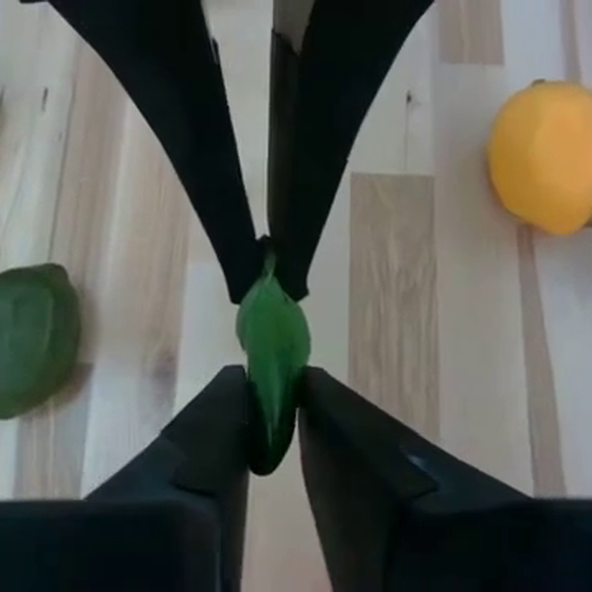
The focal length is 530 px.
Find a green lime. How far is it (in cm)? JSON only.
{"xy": [15, 336], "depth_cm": 24.2}
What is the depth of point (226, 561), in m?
0.064
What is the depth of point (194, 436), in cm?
7.4
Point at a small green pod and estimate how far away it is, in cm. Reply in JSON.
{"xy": [272, 334], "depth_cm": 10.0}
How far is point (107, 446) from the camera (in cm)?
26.8
